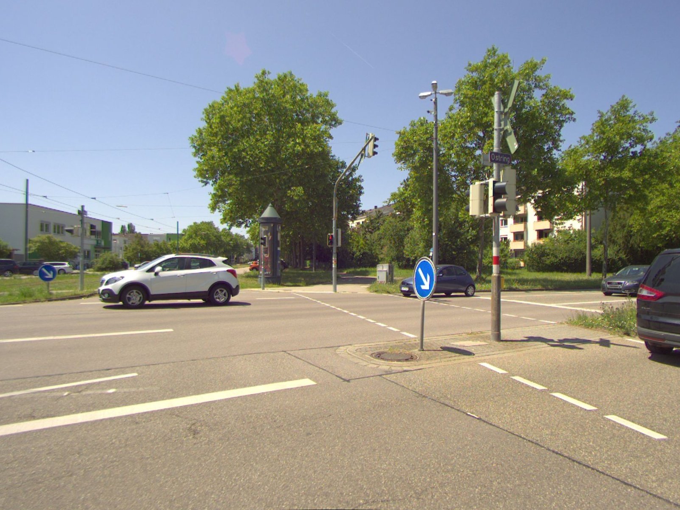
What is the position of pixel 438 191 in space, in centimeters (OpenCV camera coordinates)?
(623, -383, 2648)

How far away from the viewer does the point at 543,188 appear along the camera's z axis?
2983cm

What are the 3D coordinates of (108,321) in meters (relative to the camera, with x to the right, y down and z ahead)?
(-4.99, 1.38, 8.95)

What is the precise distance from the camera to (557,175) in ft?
84.5

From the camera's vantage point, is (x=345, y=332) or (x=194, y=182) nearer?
(x=345, y=332)

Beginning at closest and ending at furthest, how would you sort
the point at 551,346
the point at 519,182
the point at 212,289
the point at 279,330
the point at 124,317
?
the point at 551,346
the point at 279,330
the point at 124,317
the point at 212,289
the point at 519,182

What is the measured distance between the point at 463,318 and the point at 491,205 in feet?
10.1

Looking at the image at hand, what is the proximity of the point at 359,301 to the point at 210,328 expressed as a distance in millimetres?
6455

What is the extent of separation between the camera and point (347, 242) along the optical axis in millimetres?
66151

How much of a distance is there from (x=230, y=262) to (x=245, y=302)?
1.55m

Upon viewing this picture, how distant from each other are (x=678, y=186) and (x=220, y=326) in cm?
4202

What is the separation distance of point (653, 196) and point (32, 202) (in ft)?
255

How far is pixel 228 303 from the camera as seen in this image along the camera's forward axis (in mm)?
12785

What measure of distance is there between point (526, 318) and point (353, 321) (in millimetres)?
3942

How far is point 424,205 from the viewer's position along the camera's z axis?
26545 mm

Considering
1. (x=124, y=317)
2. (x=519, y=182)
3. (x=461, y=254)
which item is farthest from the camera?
(x=461, y=254)

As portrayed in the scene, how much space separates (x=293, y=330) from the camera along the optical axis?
26.3 ft

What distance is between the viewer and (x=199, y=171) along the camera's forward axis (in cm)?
3103

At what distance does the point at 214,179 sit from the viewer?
3328 cm

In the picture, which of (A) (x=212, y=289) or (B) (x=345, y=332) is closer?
(B) (x=345, y=332)

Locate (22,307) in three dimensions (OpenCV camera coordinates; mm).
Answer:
(-8720, 1374, 11398)

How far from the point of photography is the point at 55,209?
224ft

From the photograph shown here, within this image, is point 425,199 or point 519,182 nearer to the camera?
point 425,199
